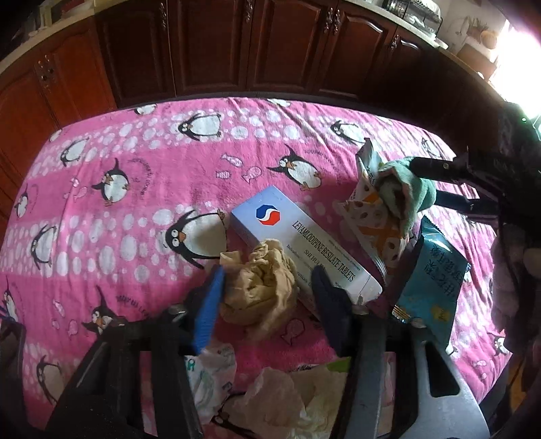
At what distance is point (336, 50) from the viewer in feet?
2.653

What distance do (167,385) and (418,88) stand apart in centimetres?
173.8

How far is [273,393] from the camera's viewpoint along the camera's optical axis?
0.088 metres

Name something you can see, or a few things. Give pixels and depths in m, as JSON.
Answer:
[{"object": "pink penguin cloth", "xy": [135, 169], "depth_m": 0.178}, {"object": "orange-and-white snack wrapper", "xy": [372, 223], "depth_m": 0.144}, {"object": "crumpled beige paper ball", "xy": [260, 290], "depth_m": 0.105}, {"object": "white tablet box", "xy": [298, 236], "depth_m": 0.148}, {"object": "white printed packet", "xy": [210, 375], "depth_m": 0.097}]

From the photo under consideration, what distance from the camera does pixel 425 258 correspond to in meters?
0.138

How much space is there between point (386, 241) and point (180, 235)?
163 mm

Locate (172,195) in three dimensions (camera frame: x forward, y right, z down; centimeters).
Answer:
(17.1, -8.4, -2.3)

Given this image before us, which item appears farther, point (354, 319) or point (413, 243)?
point (413, 243)

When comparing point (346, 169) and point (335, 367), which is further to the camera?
point (346, 169)

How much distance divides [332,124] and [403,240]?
0.180 meters

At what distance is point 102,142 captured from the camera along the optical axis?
189mm

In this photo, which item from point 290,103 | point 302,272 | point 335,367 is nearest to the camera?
point 335,367

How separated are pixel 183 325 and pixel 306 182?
0.539ft

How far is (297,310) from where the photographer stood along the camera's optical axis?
14.1cm

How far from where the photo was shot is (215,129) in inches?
8.42

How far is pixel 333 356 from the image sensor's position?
127 millimetres

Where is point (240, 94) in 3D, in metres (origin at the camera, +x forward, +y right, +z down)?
(1.032, -0.154, -0.729)

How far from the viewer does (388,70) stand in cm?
89.6
